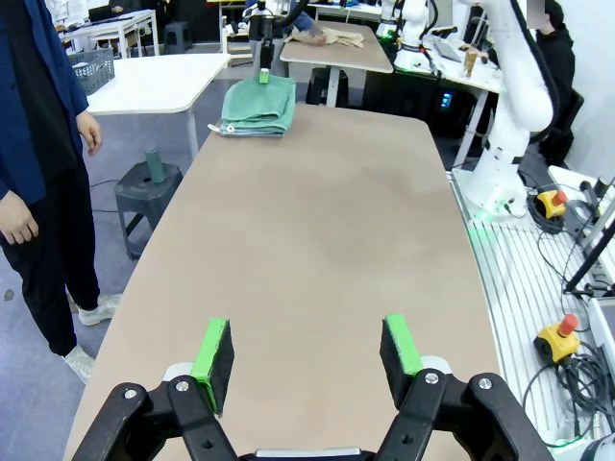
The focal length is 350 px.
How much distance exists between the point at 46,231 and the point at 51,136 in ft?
0.876

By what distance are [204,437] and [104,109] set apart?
47.22 inches

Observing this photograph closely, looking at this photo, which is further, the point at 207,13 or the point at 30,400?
the point at 207,13

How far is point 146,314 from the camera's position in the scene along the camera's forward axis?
1.586ft

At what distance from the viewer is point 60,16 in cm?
237.6

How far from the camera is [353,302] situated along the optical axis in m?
0.529

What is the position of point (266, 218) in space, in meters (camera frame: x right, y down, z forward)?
(-0.072, -0.035, 0.644)

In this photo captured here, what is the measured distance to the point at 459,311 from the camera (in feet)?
1.721

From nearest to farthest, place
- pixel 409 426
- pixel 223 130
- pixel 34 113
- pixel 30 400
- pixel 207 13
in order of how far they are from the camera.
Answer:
pixel 409 426 → pixel 34 113 → pixel 223 130 → pixel 30 400 → pixel 207 13

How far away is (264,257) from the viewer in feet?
1.901

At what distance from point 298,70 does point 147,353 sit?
3535mm

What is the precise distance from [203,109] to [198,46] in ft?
6.219

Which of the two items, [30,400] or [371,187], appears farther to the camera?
[30,400]

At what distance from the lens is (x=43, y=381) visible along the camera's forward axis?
1.134 m

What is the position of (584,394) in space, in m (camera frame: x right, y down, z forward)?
(0.619, 0.348, 0.536)

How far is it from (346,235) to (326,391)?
0.953 ft

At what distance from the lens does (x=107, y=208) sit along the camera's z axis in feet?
6.307

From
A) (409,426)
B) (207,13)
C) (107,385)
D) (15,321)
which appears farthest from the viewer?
(207,13)

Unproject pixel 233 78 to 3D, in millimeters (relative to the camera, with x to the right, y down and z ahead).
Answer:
(-775, -1696, 3406)

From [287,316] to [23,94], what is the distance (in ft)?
2.398

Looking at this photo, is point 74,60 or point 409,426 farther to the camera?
point 74,60

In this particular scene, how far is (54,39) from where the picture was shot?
598 millimetres

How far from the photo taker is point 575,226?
0.902m
